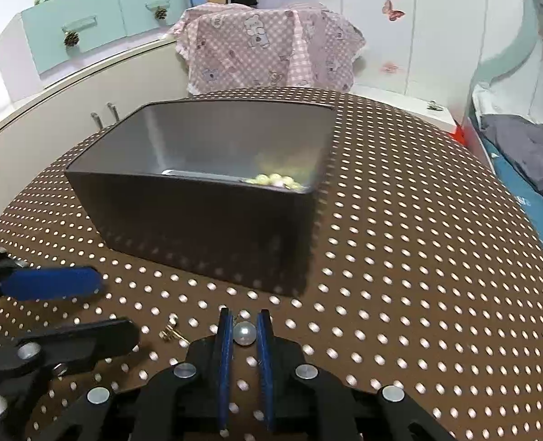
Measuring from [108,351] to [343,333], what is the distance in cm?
10.8

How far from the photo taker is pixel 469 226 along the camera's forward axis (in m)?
0.178

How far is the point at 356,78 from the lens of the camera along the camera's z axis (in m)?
1.421

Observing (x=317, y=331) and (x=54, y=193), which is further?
(x=54, y=193)

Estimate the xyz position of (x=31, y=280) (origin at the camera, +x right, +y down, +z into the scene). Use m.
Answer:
(-0.121, 0.028, 0.102)

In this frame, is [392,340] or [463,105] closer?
[392,340]

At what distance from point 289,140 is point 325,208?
52 millimetres

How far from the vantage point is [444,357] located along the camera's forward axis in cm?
11.1

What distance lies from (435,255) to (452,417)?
0.101m

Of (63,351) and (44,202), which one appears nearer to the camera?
(63,351)

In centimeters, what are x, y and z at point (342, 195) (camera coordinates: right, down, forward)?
(5.3, -1.9, 20.4)

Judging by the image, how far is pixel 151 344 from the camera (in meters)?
0.122

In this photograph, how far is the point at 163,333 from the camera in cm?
12.6

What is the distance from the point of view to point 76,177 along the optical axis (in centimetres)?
12.8

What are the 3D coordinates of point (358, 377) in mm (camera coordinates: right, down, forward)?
(41, 70, 109)

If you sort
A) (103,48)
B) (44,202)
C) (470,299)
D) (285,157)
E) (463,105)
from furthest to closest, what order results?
(463,105) > (103,48) > (44,202) > (285,157) > (470,299)

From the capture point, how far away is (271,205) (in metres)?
0.104

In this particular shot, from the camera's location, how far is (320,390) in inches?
2.62

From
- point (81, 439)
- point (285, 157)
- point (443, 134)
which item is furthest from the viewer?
point (443, 134)

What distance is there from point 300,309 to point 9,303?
20.9cm

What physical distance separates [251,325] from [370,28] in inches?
64.19

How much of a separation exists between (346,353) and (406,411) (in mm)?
64

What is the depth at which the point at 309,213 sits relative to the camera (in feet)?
0.348
